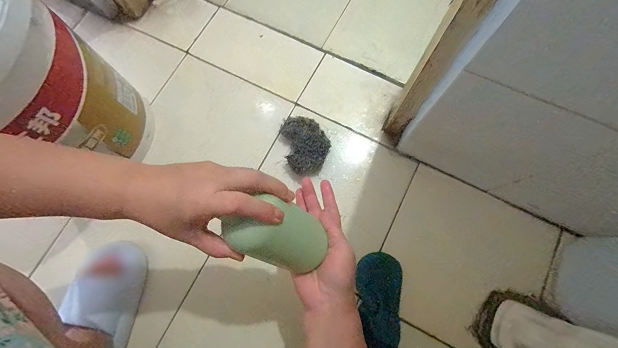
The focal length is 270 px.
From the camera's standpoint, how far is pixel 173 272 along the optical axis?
0.538 meters

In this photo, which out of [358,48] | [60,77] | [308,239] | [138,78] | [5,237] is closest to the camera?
[308,239]

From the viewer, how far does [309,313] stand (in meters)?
0.305

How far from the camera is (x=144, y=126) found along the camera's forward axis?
580 mm

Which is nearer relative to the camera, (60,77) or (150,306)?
(60,77)

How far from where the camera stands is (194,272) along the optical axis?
0.541m

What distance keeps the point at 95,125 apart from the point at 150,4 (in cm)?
42.9

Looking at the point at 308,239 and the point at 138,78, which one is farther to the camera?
the point at 138,78

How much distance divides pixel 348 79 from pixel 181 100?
0.392 metres

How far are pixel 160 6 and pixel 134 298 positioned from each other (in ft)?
2.252

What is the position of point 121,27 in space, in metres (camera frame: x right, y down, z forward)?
(-0.466, -0.366, 0.679)

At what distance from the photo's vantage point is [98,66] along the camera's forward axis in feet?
1.481

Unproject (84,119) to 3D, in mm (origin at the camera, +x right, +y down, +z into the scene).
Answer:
(-356, -86, 432)

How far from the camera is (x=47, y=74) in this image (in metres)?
0.356

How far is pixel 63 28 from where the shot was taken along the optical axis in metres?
0.385

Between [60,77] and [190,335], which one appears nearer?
[60,77]

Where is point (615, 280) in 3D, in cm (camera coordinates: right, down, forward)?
(50.1, 17.3, 44.5)

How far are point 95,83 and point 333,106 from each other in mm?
441

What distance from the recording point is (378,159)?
596 mm

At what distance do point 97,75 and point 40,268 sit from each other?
1.320ft

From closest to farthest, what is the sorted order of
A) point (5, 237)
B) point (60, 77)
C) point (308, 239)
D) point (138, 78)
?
point (308, 239)
point (60, 77)
point (5, 237)
point (138, 78)

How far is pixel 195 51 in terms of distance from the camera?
2.183 feet

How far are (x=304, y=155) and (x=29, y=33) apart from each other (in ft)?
1.373
